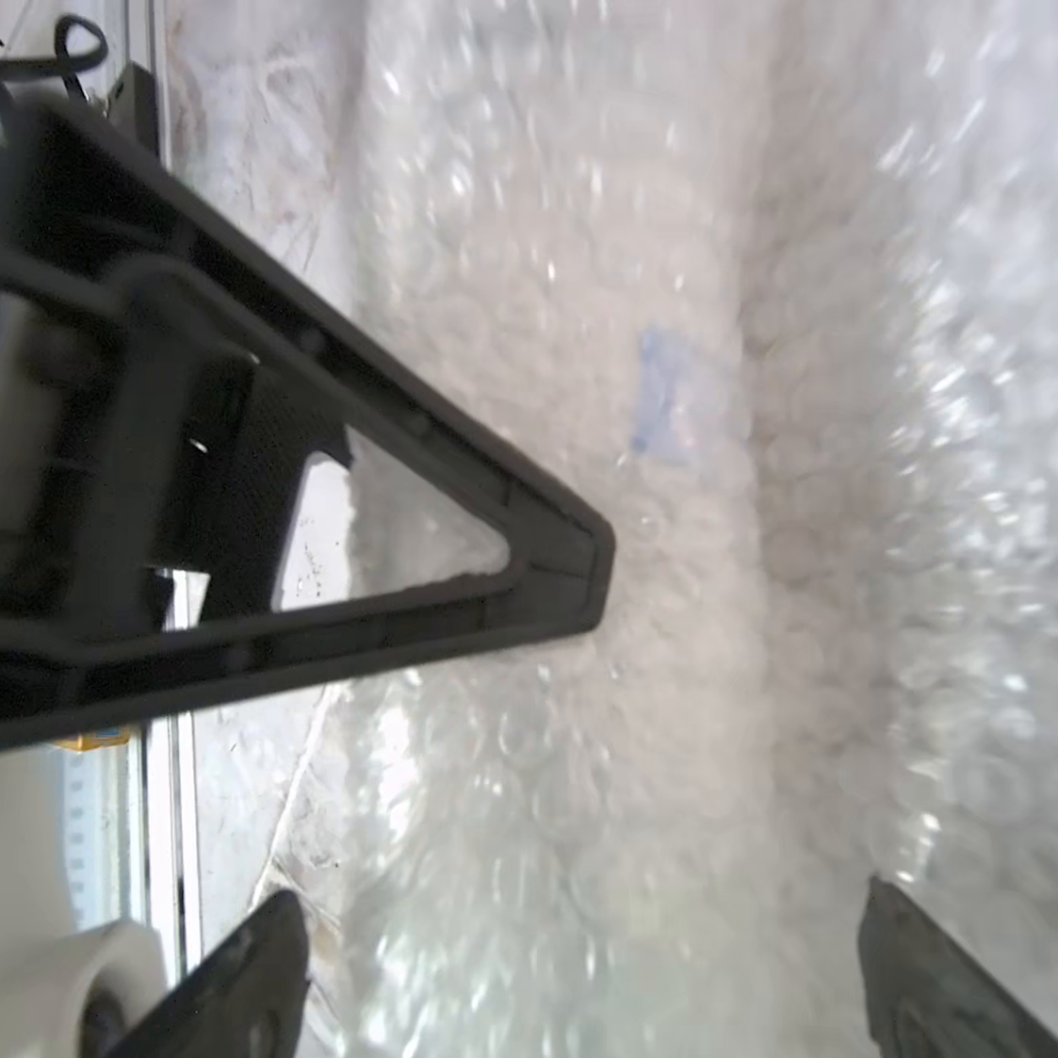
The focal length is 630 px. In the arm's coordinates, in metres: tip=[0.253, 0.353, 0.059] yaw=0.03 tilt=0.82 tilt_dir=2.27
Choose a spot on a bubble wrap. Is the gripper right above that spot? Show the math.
Bubble wrap: pixel (1052, 629)
Going straight down, the gripper lands at: (710, 848)
Error right in the image ≈ 0.062 m
Error up in the image ≈ 0.041 m
Image right, in the arm's axes = (cos(yaw), sin(yaw)) = (cos(0.03), sin(0.03)) = (1.000, 0.030)
Image up, in the arm's axes = (-sin(yaw), cos(yaw)) = (-0.030, 1.000)
Move = error right × image right + error up × image up = 0.062 × (1.000, 0.030) + 0.041 × (-0.030, 1.000) = (0.061, 0.043) m
Goal = tip + move = (0.253, 0.353) + (0.061, 0.043) = (0.314, 0.396) m
Distance to move = √(0.061² + 0.043²) = 0.075 m
Lined up (within 0.02 m)? 0.075 ≥ 0.02, so no
